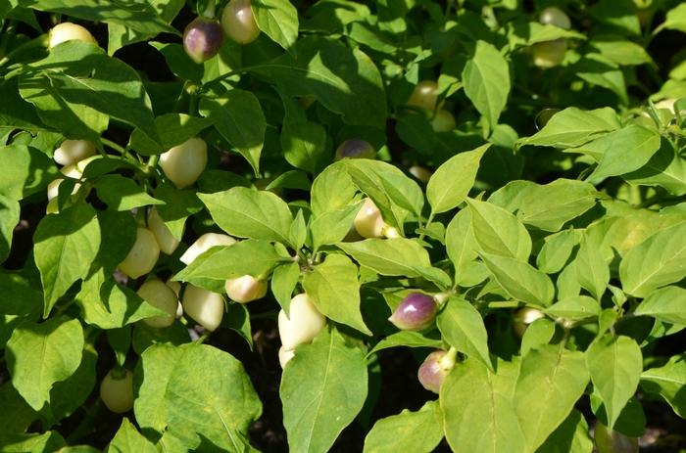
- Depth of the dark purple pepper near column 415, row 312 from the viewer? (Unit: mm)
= 590
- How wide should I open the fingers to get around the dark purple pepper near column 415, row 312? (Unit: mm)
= 16
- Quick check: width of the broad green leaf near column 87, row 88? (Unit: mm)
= 41
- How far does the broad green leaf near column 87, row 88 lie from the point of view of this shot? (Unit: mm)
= 614
